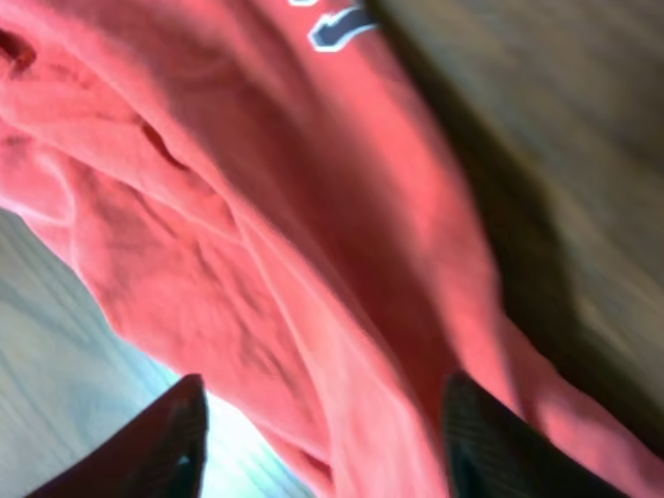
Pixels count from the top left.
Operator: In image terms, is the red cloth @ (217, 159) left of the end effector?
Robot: yep
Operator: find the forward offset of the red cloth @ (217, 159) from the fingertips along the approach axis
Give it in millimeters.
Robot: Estimated 87mm.
